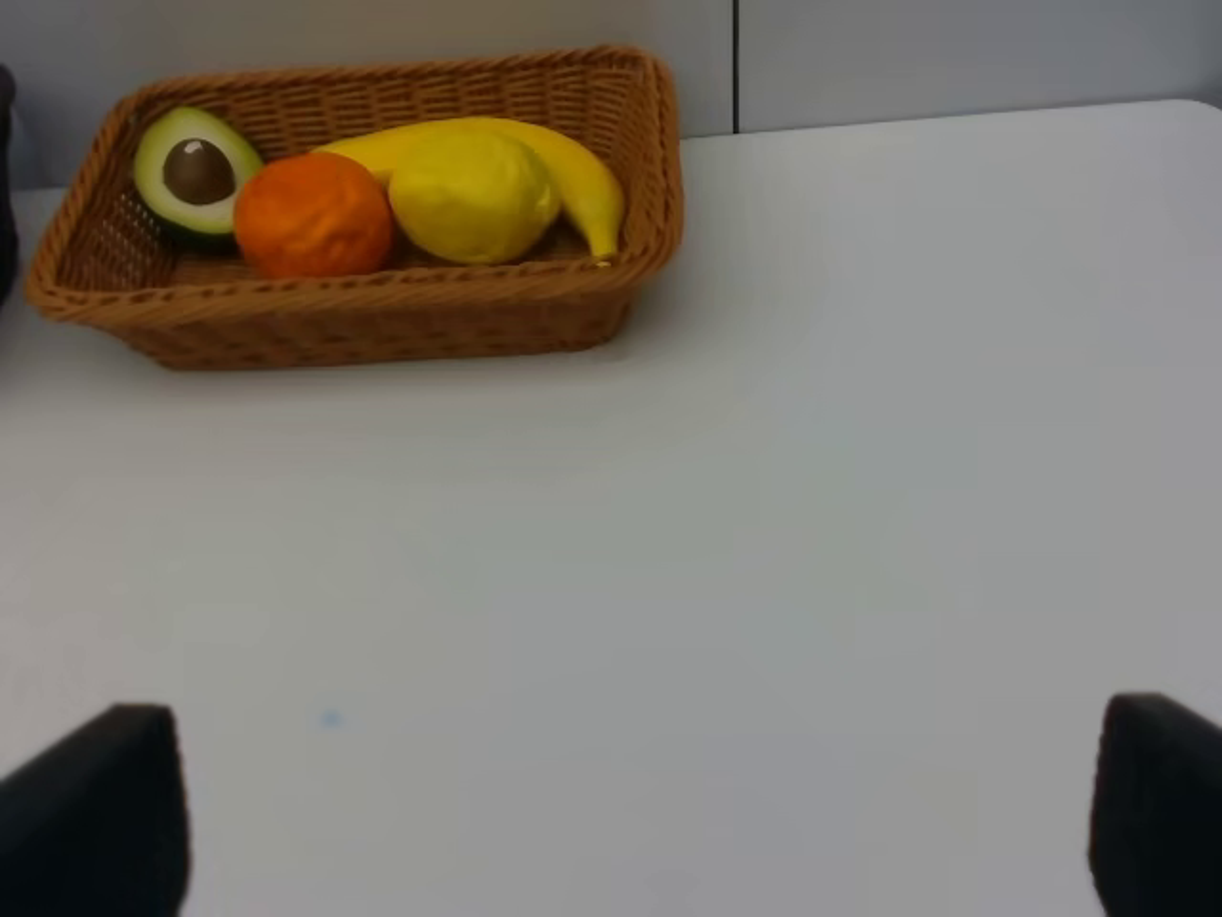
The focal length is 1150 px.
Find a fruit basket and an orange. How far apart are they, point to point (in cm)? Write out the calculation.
Fruit basket: at (107, 272), depth ≈ 56.3 cm
Orange: at (312, 218), depth ≈ 53.8 cm
Offset across the image ≈ 10.7 cm
Depth offset = 56.3 − 53.8 = 2.5 cm
Distance = √(offset across the image² + depth offset²) = √(10.7² + 2.5²) = 11.0 cm
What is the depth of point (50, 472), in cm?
53.3
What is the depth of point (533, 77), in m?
0.617
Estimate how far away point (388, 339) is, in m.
0.536
